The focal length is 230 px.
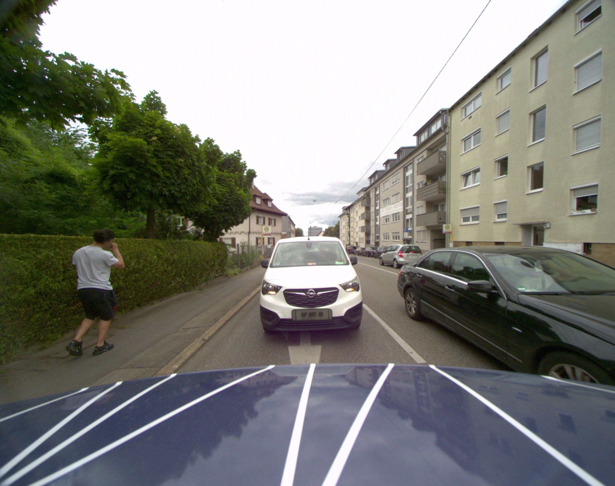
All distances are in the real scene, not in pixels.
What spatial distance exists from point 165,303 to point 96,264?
361 centimetres

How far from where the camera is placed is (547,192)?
12.2 meters

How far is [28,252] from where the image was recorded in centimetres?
329

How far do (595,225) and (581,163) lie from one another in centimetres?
298

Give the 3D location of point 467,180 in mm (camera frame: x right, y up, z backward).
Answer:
(13358, 5193, -19100)

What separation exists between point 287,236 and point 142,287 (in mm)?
51392

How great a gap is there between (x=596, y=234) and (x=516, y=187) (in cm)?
501

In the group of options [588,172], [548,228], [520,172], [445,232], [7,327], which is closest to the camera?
[7,327]

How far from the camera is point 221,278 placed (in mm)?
10426

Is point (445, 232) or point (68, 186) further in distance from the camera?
point (445, 232)

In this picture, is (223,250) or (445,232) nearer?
(223,250)

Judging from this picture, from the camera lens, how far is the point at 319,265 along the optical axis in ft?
18.3

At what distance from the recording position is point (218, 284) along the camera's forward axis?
32.2 ft

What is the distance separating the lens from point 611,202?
375 inches

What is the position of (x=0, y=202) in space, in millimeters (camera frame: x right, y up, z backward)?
(-8605, 1119, -6757)

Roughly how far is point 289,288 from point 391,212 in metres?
34.3

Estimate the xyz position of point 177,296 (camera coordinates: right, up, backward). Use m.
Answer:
(-3.84, -1.57, -6.90)

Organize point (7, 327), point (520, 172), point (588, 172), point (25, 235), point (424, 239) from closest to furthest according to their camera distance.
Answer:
point (7, 327) < point (25, 235) < point (588, 172) < point (520, 172) < point (424, 239)

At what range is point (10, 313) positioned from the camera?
2.95 meters

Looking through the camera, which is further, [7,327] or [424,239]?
[424,239]

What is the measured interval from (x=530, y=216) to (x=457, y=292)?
15.1 metres

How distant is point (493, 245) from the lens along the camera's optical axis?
15801 millimetres

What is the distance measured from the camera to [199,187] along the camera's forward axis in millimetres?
6344
